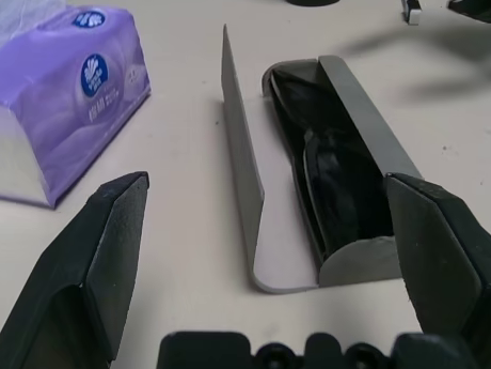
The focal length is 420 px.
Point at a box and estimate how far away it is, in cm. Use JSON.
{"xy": [10, 128], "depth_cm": 18.8}
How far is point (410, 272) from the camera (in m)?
0.10
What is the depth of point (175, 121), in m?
0.27
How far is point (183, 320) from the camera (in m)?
0.16
